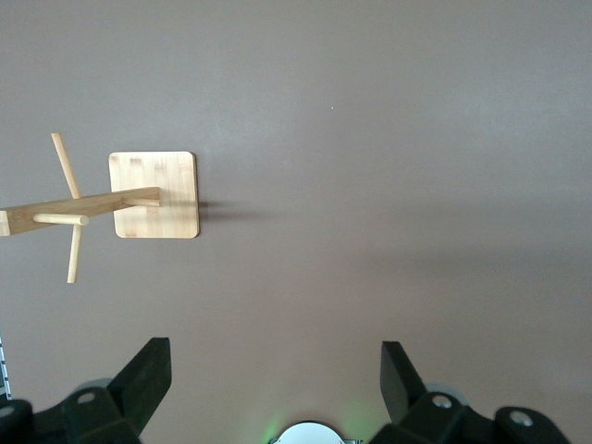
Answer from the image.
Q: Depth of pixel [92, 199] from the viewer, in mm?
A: 472 mm
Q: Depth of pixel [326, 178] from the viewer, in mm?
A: 646 mm
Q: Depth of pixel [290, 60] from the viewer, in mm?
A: 615 mm
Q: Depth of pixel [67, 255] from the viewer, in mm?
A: 705 mm
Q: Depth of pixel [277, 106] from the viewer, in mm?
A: 630 mm
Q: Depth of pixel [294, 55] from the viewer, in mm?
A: 613 mm
